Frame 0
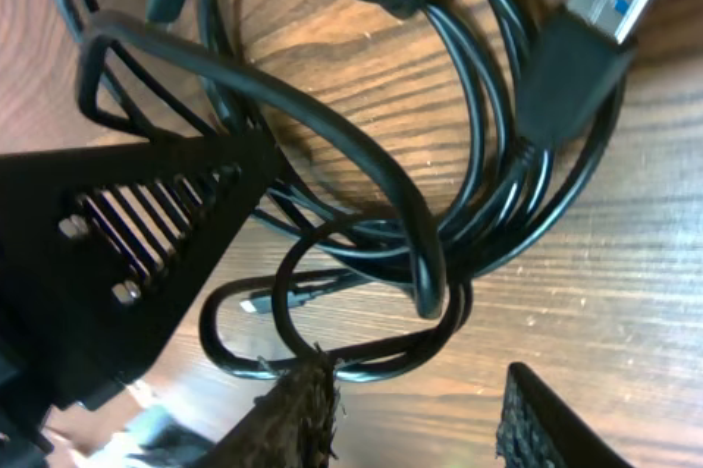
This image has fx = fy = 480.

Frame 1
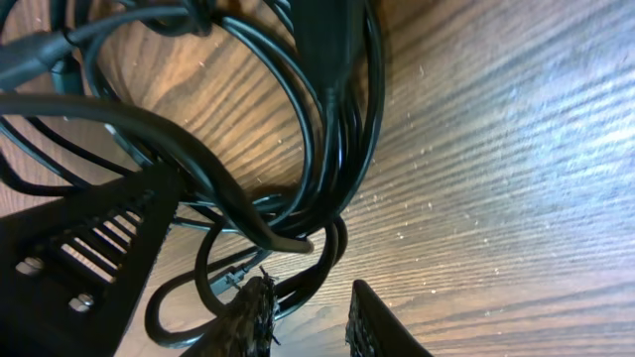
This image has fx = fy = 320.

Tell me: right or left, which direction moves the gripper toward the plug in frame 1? left
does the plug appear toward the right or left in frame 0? right
